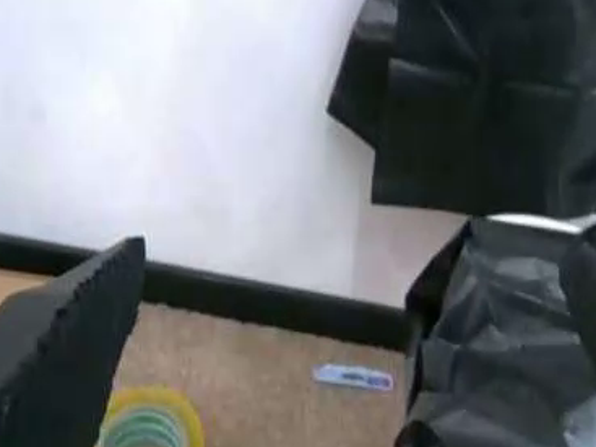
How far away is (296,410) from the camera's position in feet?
2.030

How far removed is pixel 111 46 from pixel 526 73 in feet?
1.431

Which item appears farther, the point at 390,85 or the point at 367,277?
the point at 367,277

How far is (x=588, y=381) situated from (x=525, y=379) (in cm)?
2.8

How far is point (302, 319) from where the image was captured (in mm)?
700

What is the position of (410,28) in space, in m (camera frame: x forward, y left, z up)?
(0.505, -0.109, 0.139)

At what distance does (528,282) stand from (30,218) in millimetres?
594

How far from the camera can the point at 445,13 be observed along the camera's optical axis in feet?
1.638

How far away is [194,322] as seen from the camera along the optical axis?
0.684 m

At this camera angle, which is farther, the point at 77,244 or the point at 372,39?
the point at 77,244

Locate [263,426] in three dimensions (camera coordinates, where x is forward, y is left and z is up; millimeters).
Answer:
(594, 38, -177)

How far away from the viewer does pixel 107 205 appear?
25.47 inches

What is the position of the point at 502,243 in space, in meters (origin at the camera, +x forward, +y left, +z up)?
(0.299, -0.119, -0.009)

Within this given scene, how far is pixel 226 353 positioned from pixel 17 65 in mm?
345

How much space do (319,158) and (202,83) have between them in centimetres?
14.8

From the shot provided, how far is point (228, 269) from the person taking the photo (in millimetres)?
678

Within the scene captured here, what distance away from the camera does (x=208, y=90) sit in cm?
59.1

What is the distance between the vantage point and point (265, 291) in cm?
68.9

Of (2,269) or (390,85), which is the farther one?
(2,269)

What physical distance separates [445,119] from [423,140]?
1.07 inches

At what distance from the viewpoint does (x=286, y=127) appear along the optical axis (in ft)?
1.990
